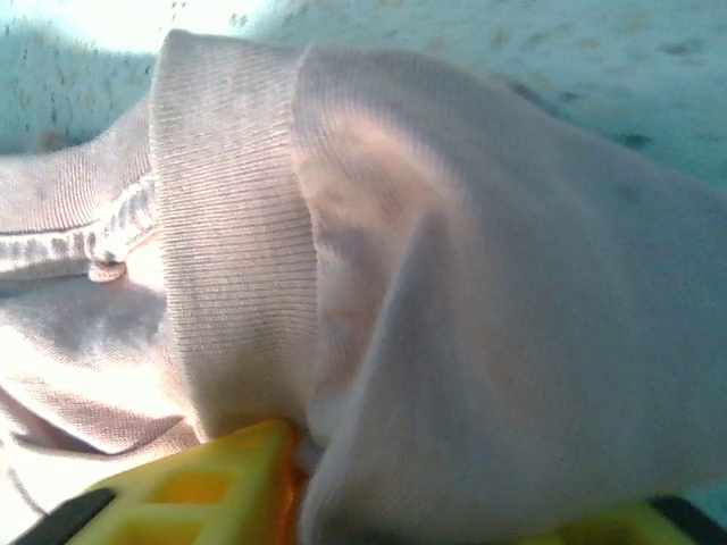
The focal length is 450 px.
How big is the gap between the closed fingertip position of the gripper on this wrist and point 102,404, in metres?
0.069

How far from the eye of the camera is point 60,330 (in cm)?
10.9

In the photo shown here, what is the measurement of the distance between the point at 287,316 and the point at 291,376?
0.040 ft

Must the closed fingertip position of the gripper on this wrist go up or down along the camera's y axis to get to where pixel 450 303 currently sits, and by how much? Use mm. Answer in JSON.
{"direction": "up", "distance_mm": 31}

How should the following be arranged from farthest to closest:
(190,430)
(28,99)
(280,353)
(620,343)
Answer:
(28,99) > (190,430) > (280,353) > (620,343)

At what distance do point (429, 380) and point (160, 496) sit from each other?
0.044 m

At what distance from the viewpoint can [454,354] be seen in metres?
0.064

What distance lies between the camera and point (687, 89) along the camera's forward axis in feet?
0.198

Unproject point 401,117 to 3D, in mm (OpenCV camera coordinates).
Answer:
(5, -24, 67)

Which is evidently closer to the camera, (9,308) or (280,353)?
(280,353)

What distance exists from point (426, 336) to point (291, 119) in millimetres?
41

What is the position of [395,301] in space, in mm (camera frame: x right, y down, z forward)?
(5, 4, 67)

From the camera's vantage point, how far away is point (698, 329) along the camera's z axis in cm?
5.8

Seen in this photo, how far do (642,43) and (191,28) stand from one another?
99mm

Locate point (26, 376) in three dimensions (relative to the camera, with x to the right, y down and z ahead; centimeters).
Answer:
(-8.7, 2.6, 11.3)

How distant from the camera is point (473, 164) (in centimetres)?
6.4

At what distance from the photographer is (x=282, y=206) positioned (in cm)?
7.7

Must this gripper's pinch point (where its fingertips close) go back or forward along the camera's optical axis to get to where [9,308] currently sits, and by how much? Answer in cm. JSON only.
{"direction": "forward", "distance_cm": 2.2}

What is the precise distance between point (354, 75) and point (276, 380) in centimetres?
5.6

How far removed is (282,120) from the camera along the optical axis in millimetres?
74

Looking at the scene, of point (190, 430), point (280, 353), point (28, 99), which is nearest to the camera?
point (280, 353)

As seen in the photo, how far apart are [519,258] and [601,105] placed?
28mm

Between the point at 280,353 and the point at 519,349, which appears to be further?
the point at 280,353

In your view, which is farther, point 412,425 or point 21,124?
point 21,124

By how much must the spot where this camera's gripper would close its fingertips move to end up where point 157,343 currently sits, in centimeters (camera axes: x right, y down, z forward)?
(-4.8, -2.0, 0.7)

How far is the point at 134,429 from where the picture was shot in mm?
109

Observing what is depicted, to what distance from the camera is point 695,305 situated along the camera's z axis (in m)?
0.058
